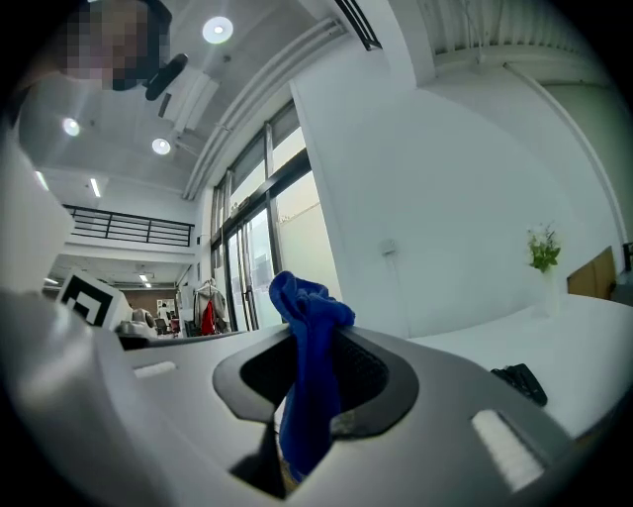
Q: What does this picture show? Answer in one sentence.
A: A wide-angle view from a gripper shows it holding a blue cloth in a bright, white-walled indoor space.
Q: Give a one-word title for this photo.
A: Gripping
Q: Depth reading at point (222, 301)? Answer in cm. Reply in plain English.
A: About 244 cm.
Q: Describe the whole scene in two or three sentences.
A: A grey gripper with dark jaws holds a bunched-up blue cloth in a bright room with white walls and tall windows. To the right, a white table has a vase of greenery and a small black item on it. In the background on the left are an upper level with a black railing, ceiling lights and some hanging clothes, and a person with a blurred face is at the top left.
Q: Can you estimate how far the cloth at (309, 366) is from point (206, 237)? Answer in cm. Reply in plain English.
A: ~430 cm
